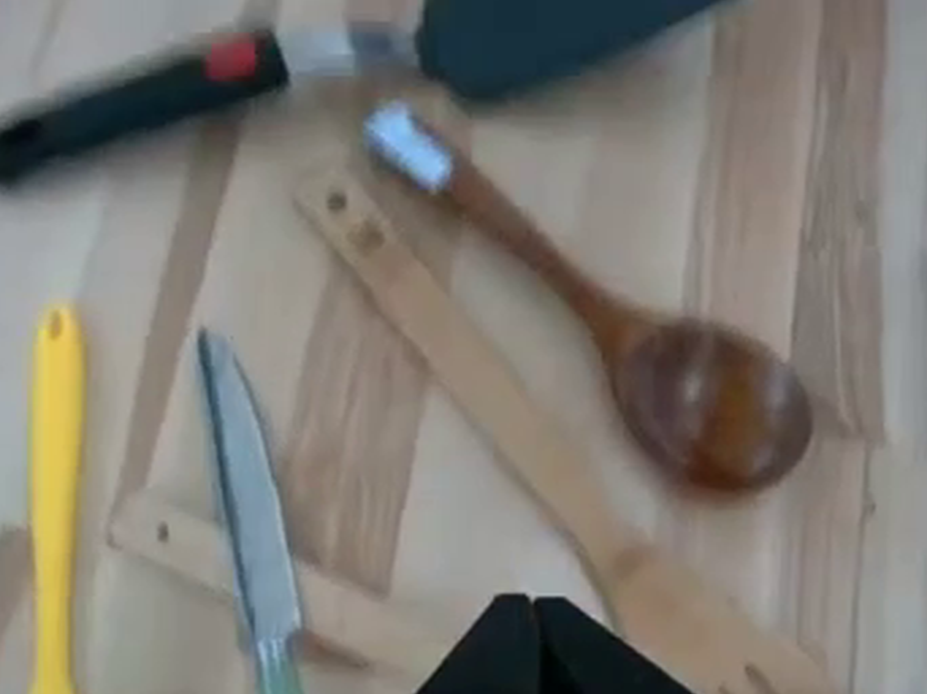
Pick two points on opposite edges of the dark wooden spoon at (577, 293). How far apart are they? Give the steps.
Real size ≈ 20.1 cm
Opposite edges: (370, 121), (789, 470)
Size in pixels = √((789 − 370)² + (470 − 121)²) = 545 px
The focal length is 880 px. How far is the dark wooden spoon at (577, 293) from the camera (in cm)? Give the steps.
Depth = focal length × real size ÷ size in pixels = 880 × 20.1 ÷ 545 = 32.5 cm
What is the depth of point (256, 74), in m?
0.319
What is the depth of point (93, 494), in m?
0.304
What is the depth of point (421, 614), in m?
0.299
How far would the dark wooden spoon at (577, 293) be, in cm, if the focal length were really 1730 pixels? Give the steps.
Depth = focal length × real size ÷ size in pixels = 1730 × 20.1 ÷ 545 = 63.8 cm
